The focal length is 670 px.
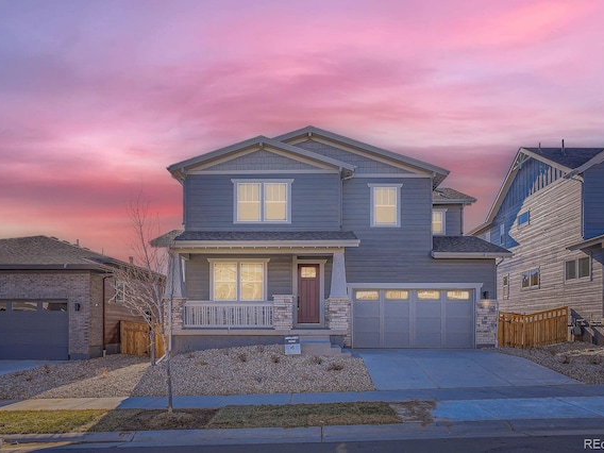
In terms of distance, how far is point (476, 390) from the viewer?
1604 cm

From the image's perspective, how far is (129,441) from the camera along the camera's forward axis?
12.1 m

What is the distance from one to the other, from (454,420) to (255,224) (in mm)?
12998

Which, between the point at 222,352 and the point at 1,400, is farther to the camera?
the point at 222,352

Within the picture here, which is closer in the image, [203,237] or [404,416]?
[404,416]

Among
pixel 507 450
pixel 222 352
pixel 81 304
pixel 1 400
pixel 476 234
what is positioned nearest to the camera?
pixel 507 450

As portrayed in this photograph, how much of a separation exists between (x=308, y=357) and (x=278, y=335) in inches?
101

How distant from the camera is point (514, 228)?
3620 cm

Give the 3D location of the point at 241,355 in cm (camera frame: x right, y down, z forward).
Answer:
(-174, 375, 1953)

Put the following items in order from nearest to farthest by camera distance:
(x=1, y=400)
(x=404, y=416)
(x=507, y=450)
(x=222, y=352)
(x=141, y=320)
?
1. (x=507, y=450)
2. (x=404, y=416)
3. (x=1, y=400)
4. (x=222, y=352)
5. (x=141, y=320)

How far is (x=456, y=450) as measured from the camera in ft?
35.1

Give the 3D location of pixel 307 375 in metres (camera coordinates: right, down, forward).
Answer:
(0.15, 3.89, 17.52)

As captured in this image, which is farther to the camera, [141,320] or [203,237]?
[141,320]

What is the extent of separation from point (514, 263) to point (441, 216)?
10.7 m

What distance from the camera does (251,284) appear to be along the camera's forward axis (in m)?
24.5

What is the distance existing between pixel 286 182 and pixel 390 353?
7.17 metres

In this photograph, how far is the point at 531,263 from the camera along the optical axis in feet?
111

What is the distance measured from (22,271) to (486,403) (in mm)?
18612

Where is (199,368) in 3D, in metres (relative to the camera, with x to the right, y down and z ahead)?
(-2.85, 3.95, 18.75)

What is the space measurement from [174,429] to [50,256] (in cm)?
1646

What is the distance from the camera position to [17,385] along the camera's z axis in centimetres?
1883

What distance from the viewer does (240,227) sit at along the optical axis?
24.3 meters

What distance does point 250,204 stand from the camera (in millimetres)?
24486
